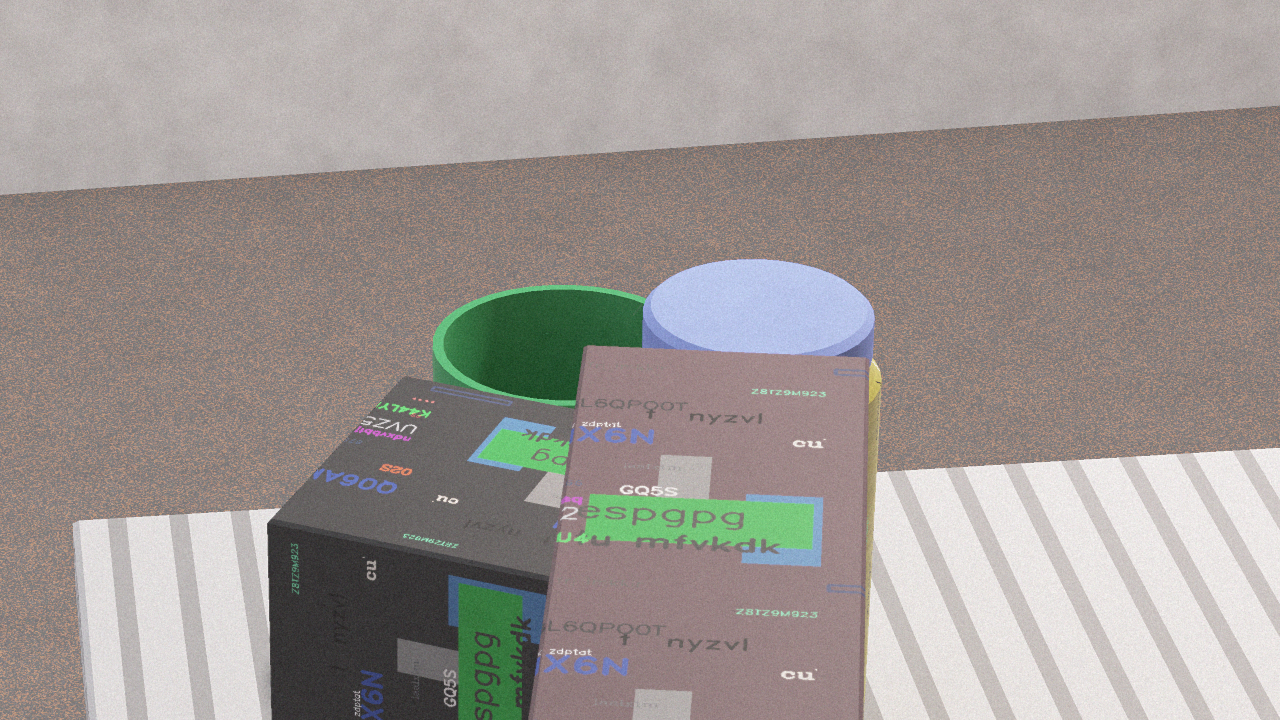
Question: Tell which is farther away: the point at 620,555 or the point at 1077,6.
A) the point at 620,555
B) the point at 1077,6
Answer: B

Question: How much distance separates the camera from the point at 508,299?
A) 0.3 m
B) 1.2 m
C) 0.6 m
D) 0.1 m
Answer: B

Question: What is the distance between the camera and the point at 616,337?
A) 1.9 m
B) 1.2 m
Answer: B

